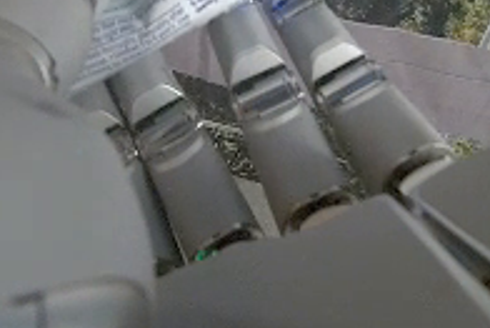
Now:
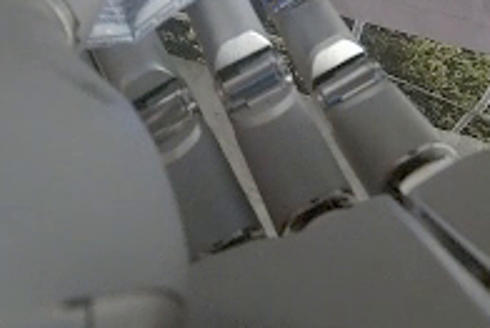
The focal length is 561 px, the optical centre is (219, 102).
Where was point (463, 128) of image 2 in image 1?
hidden
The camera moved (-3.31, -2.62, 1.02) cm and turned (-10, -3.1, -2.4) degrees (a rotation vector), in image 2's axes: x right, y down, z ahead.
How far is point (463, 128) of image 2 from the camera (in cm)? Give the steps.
In image 1: hidden, so can't triangulate
Depth ≈ 87.0 cm
